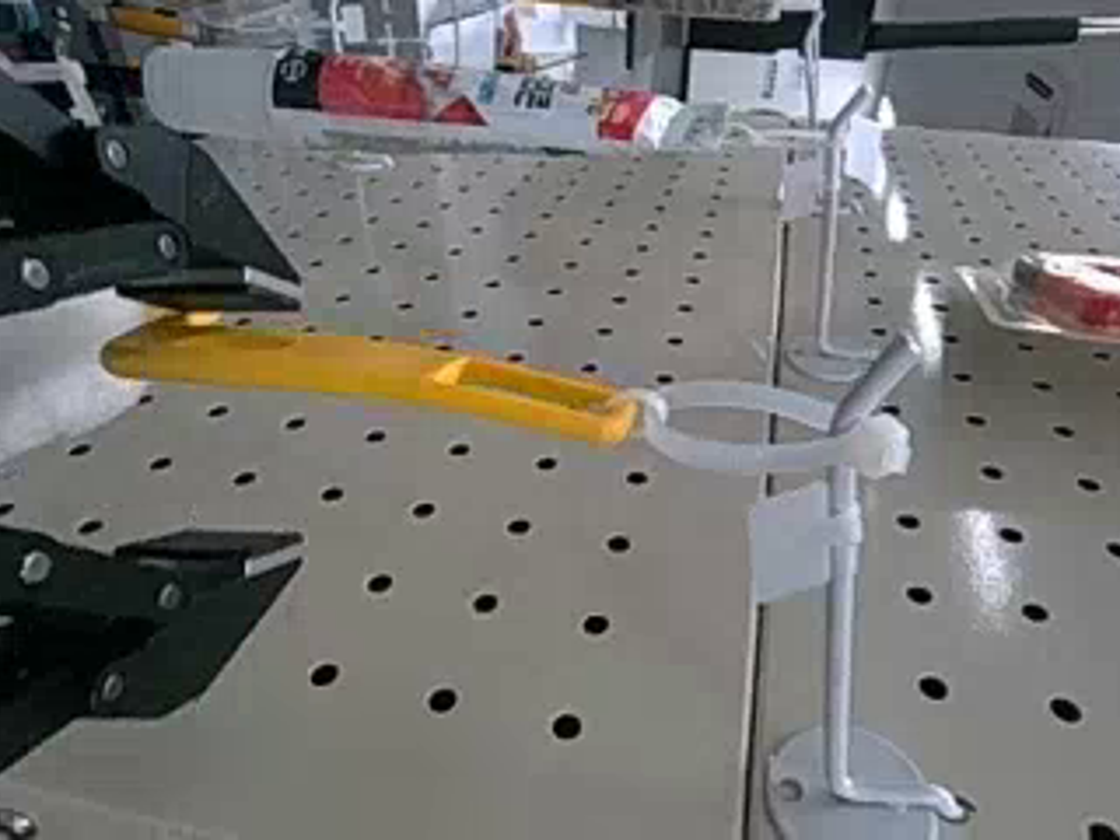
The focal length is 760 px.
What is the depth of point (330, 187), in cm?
44.7
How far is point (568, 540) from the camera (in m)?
0.21
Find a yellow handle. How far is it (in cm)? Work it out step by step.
Location: (176, 351)
Opposite edges: (115, 339), (635, 412)
Size in the image = sqrt((635 - 115)^2 + (412 - 339)^2) = 525 px
Actual size ≈ 8.5 cm
Depth = focal length * actual size / size in the image = 760 * 8.5 / 525 = 12.3 cm
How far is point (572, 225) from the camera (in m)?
0.40
